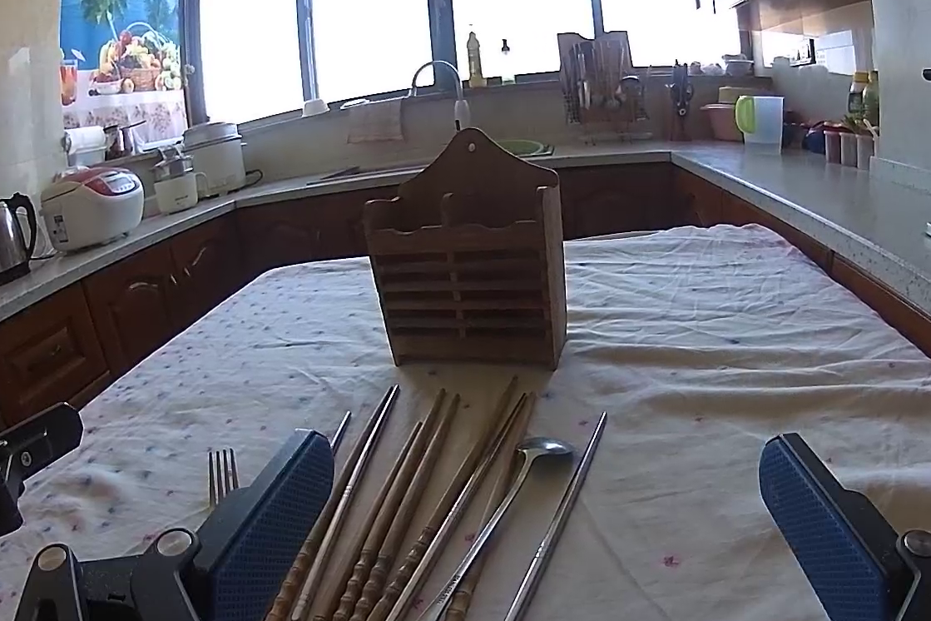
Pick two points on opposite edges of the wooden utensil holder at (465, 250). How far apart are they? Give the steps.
Physical size ~ 19.0 cm
Edges: (459, 132), (469, 361)
Size in the image = sqrt((469 - 459)**2 + (361 - 132)**2) = 229 px
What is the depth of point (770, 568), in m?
0.188
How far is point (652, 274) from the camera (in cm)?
57.8
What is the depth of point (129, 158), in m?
1.453
